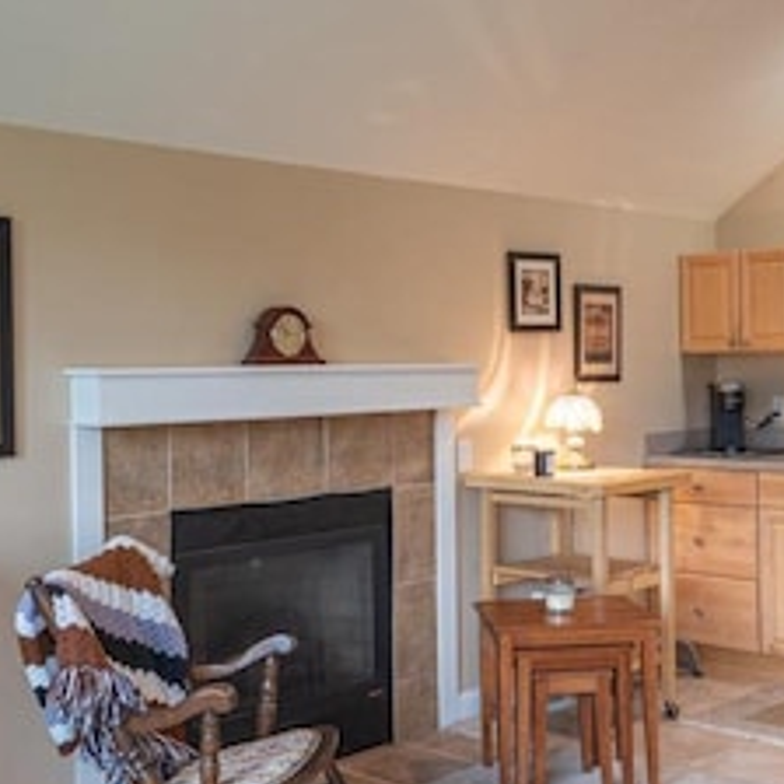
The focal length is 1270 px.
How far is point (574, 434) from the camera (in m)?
5.070
